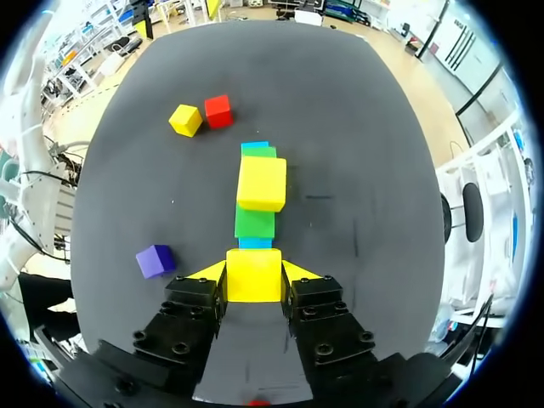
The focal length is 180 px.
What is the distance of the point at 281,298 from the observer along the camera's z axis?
9.3 centimetres

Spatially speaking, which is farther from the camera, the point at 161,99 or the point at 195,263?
the point at 161,99

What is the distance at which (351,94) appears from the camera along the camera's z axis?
244 millimetres

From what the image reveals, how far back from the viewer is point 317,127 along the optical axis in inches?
8.84

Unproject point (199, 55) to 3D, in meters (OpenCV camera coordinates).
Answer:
(-0.130, -0.303, 0.276)

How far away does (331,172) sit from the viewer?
0.21 metres

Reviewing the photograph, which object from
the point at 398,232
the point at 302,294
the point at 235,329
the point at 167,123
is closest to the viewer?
the point at 302,294

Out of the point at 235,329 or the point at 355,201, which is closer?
the point at 235,329

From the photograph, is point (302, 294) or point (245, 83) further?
point (245, 83)

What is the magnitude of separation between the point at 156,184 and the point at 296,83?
0.26 meters

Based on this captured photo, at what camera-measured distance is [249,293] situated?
96 millimetres

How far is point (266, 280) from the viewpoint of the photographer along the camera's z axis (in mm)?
98

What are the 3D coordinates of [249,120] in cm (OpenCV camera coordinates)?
(-1.5, -10.6, 22.7)

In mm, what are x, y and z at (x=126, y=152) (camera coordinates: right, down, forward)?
(-212, -72, 219)

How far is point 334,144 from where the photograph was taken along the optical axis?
0.714 feet

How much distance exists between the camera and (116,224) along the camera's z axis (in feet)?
0.63

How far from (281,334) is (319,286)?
142 mm

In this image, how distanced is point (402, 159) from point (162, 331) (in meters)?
0.33

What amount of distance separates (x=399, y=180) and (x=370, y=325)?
207mm

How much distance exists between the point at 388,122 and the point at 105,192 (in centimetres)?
47.9

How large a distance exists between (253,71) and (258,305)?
0.35m

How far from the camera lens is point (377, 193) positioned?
201 mm

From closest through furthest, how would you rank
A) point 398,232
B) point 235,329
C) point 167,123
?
point 235,329 → point 398,232 → point 167,123
